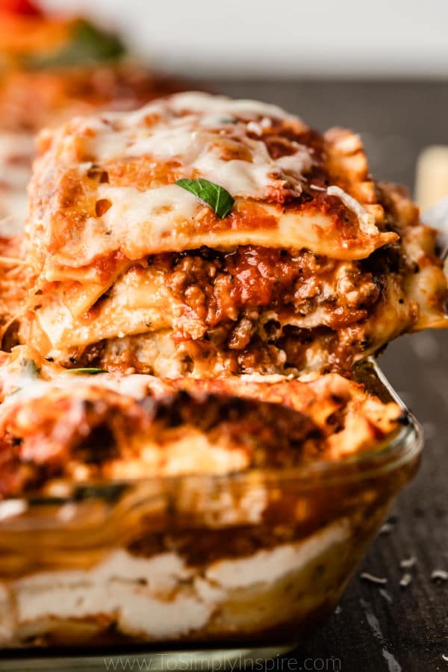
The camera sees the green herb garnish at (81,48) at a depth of 50.5 cm.
